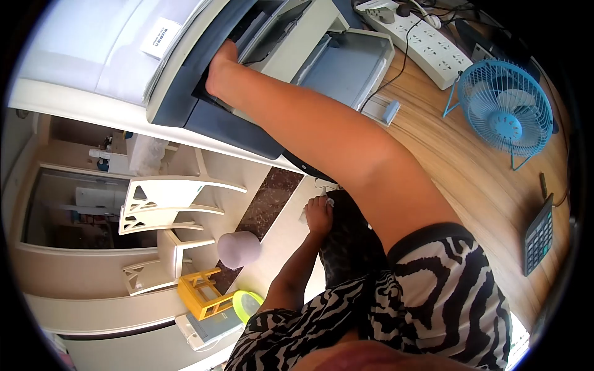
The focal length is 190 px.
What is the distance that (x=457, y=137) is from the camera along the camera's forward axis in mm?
241

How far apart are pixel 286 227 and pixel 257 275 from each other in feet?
1.72

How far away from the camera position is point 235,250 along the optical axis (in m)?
1.22

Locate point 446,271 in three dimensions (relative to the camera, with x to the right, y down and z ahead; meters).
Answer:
(0.112, 0.066, 0.091)

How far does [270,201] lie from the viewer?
139.4cm

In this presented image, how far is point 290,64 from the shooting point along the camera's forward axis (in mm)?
287

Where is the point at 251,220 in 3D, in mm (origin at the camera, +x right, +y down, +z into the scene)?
(-310, 319, 1459)

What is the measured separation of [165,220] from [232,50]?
65.02 inches

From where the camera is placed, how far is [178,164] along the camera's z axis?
4.437ft

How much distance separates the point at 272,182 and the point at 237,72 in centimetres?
119.7

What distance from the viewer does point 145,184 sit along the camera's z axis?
878 millimetres

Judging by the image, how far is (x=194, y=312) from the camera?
3.667 ft

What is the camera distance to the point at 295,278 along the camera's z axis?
40.7cm

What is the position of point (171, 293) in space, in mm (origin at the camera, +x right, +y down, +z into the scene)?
(-1053, 1005, 1206)

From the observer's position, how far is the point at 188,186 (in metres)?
1.18
